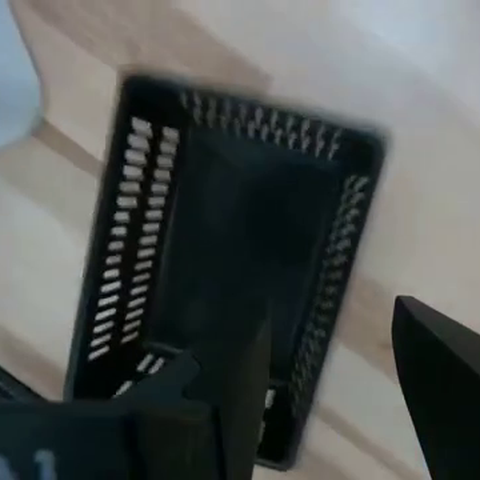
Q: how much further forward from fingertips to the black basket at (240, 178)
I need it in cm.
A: 13.4 centimeters.
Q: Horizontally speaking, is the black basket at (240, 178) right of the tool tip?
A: No.
